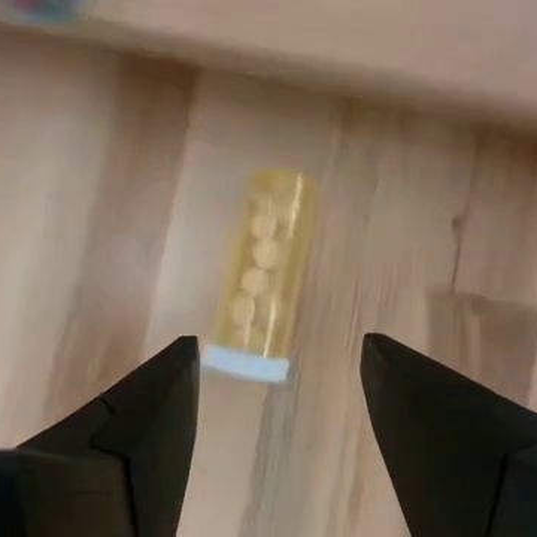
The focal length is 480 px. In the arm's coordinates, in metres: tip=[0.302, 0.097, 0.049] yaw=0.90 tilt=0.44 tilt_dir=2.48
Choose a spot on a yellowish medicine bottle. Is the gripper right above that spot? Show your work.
Yellowish medicine bottle: at (266, 261)
Going straight down, the gripper lands at: (268, 345)
Error right in the picture ≈ 0.000 m
Error up in the picture ≈ 0.028 m
Picture right, in the arm's axes = (cos(yaw), sin(yaw)) = (cos(0.90), sin(0.90)) = (0.622, 0.783)
Picture up, in the arm's axes = (-sin(yaw), cos(yaw)) = (-0.783, 0.622)
Move = error right × picture right + error up × picture up = 0.000 × (0.622, 0.783) + 0.028 × (-0.783, 0.622) = (-0.022, 0.017) m
Target = tip + move = (0.302, 0.097) + (-0.022, 0.017) = (0.280, 0.114) m
Distance to move = √((-0.022)² + 0.017²) = 0.028 m
Lined up (within 0.02 m)? 0.028 ≥ 0.02, so no
